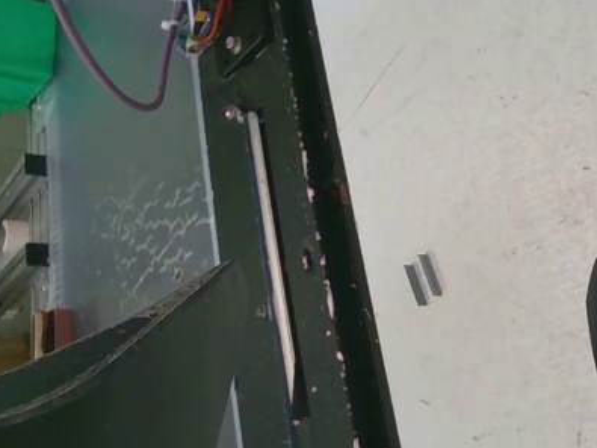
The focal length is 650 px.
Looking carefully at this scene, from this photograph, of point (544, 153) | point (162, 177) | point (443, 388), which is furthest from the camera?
point (162, 177)

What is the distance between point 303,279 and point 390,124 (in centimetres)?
12.3

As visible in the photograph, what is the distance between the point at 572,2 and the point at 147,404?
0.926 ft

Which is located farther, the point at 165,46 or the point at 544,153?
the point at 165,46

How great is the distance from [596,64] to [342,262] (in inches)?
8.30

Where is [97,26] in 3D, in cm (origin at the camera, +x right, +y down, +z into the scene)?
(-23.0, -23.2, 81.2)

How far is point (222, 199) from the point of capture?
1.770ft

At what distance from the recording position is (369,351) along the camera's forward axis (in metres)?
0.412

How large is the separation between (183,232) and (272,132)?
14.3cm

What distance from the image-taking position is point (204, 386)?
5.00 inches

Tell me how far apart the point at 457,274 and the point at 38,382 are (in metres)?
0.279

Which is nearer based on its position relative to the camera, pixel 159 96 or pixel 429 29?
pixel 429 29

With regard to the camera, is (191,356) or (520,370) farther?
(520,370)

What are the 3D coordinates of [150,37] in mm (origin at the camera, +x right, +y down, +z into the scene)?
(-144, -188, 686)

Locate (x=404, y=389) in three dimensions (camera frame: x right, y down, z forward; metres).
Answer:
(0.061, 0.094, 0.367)

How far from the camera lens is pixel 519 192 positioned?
0.314 m

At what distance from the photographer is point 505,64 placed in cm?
32.6

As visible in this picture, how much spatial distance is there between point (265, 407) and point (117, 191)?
33.7cm

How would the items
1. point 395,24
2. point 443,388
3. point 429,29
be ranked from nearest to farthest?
1. point 443,388
2. point 429,29
3. point 395,24

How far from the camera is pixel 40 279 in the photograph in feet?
2.866

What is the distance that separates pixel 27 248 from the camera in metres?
0.860

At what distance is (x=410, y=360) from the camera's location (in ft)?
1.198

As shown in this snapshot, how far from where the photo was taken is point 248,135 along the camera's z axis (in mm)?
517
